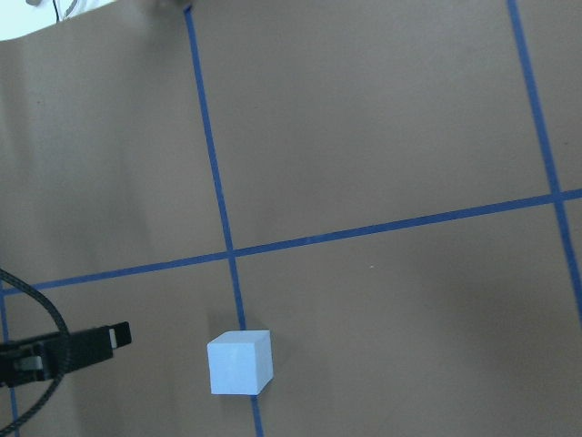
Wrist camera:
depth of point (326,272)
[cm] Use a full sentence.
The z-distance from the camera to point (326,272) is 49.1 centimeters.
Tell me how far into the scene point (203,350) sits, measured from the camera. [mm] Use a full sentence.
In this image, the depth of point (203,350) is roughly 522 millimeters.
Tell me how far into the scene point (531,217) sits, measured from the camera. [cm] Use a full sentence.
Measured from the camera, point (531,217) is 44.4 centimeters away.
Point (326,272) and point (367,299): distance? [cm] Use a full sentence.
The estimated distance from point (367,299) to point (326,272) is 5.6 centimeters.
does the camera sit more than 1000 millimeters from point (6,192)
Nope.
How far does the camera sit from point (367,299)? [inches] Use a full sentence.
Relative to the camera, point (367,299) sits at a depth of 18.9 inches.
